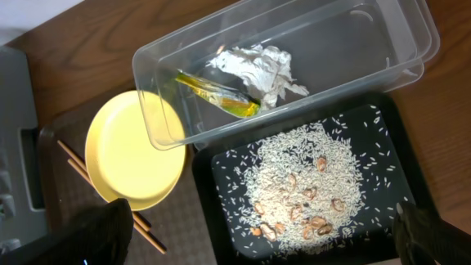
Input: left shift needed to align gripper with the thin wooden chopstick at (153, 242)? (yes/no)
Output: Yes.
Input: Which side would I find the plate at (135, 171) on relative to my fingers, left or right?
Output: left
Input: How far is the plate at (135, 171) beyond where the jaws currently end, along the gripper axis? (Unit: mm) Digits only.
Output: 285
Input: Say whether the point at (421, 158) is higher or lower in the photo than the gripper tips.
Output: Higher.
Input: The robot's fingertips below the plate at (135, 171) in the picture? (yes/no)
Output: Yes.
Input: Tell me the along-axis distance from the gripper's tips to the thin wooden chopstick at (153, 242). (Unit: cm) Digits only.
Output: 22.4
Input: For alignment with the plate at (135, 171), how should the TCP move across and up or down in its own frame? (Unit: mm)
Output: left by 203, down by 172
